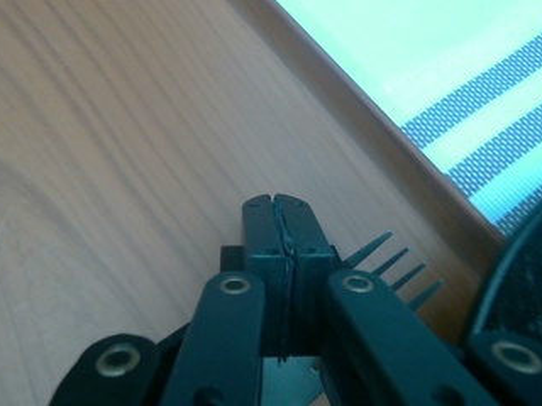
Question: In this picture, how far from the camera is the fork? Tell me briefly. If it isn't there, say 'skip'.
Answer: 11.7 cm, roughly.

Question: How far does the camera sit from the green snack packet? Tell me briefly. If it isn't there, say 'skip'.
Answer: skip

